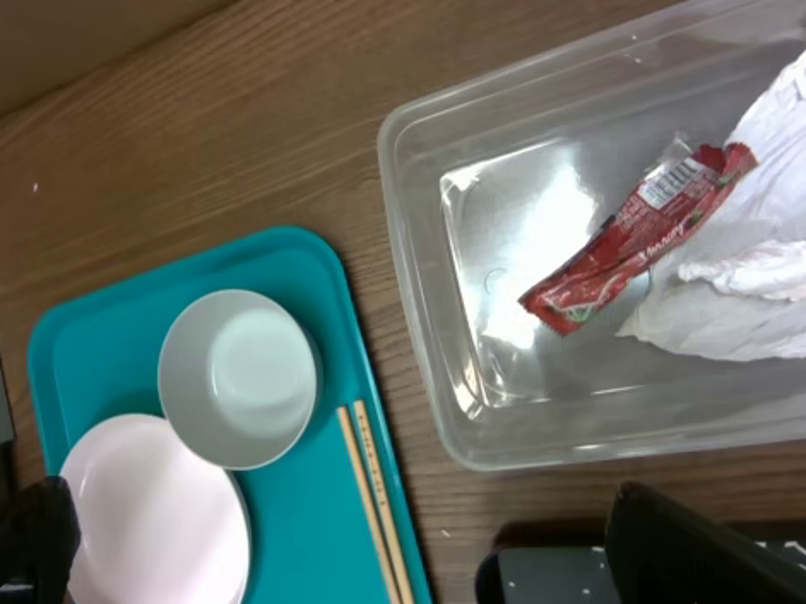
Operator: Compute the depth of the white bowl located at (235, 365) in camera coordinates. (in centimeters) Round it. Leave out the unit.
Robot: 42
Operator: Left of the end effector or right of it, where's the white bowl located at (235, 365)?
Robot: left
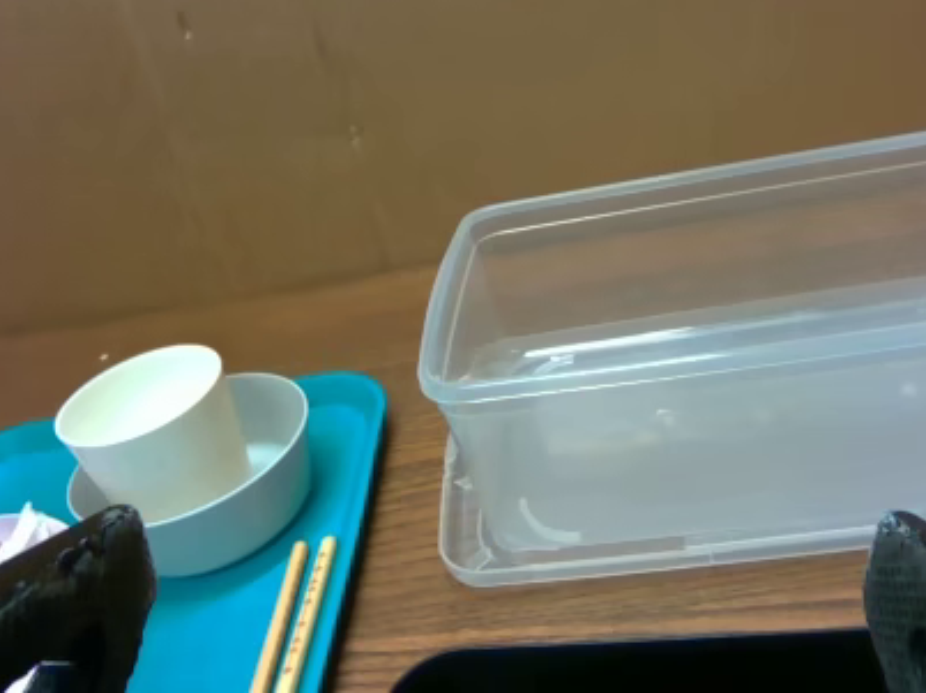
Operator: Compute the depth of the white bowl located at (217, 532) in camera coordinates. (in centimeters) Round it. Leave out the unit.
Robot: 34
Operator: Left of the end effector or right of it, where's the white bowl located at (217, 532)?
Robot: left
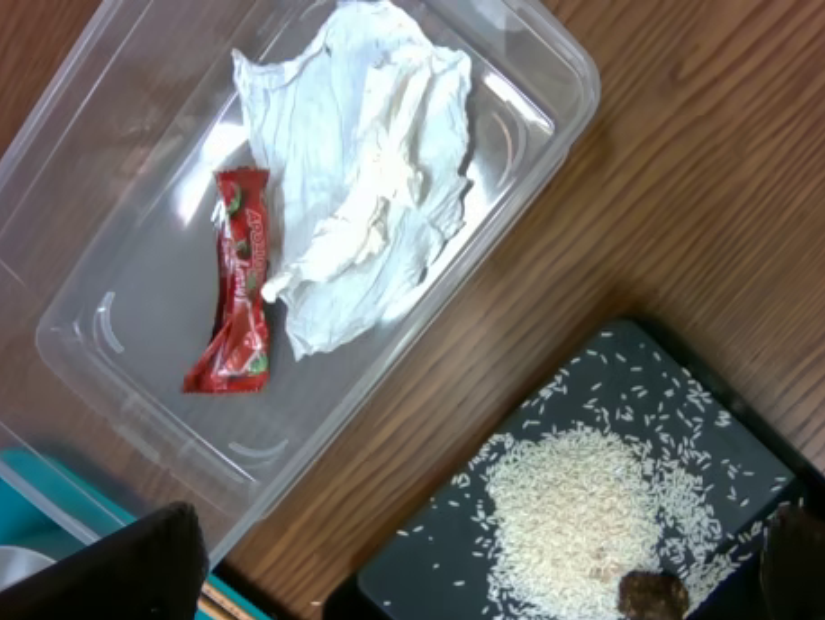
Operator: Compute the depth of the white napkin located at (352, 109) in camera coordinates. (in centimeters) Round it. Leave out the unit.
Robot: 32
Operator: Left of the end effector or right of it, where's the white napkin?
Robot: left
